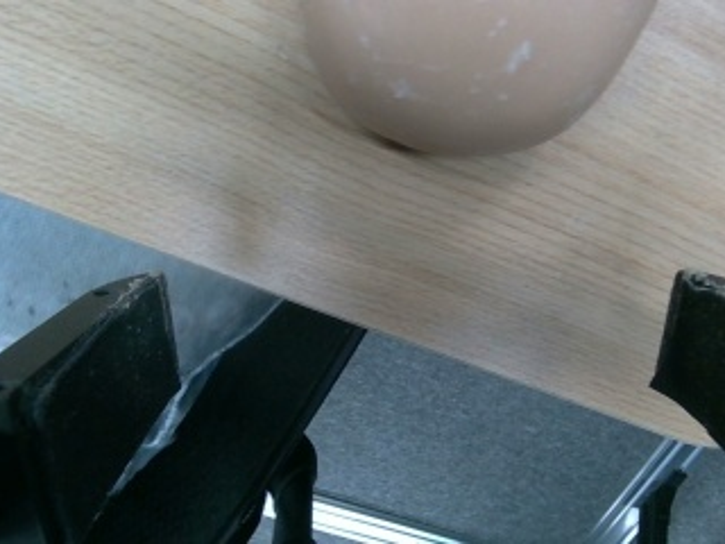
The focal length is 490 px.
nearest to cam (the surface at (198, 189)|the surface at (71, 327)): the surface at (71, 327)
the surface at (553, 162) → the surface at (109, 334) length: 3.4 in
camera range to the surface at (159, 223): 4.4 in
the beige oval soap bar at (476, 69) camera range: 2.8 in
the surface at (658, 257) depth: 4.2 in
